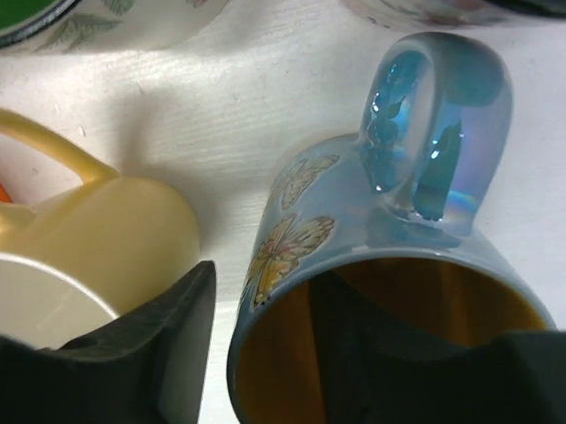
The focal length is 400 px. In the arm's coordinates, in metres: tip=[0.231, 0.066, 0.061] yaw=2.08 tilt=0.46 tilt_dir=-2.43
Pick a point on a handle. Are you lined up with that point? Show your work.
Handle: pixel (436, 122)
Where the gripper would land: (262, 270)
Gap right in the image ≈ 0.044 m
Gap up in the image ≈ 0.062 m
Image right, in the arm's axes = (cos(yaw), sin(yaw)) = (cos(2.08), sin(2.08)) = (-0.487, 0.873)
Image up, in the arm's axes = (-sin(yaw), cos(yaw)) = (-0.873, -0.487)
Move = gap right × image right + gap up × image up = 0.044 × (-0.487, 0.873) + 0.062 × (-0.873, -0.487) = (-0.076, 0.008) m
Target = tip + move = (0.231, 0.066) + (-0.076, 0.008) = (0.155, 0.074) m
Length of the move = √((-0.076)² + 0.008²) = 0.076 m
Lined up (within 0.02 m)? 0.076 ≥ 0.02, so no
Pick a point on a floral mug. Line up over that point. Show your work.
Floral mug: pixel (373, 206)
Where the gripper would land: (262, 270)
Gap right in the image ≈ 0.033 m
Gap up in the image ≈ 0.040 m
Image right, in the arm's axes = (cos(yaw), sin(yaw)) = (cos(2.08), sin(2.08)) = (-0.487, 0.873)
Image up, in the arm's axes = (-sin(yaw), cos(yaw)) = (-0.873, -0.487)
Move = gap right × image right + gap up × image up = 0.033 × (-0.487, 0.873) + 0.040 × (-0.873, -0.487) = (-0.051, 0.009) m
Target = tip + move = (0.231, 0.066) + (-0.051, 0.009) = (0.180, 0.075) m
Length of the move = √((-0.051)² + 0.009²) = 0.052 m
Lined up before moving (within 0.02 m)? 0.052 ≥ 0.02, so no
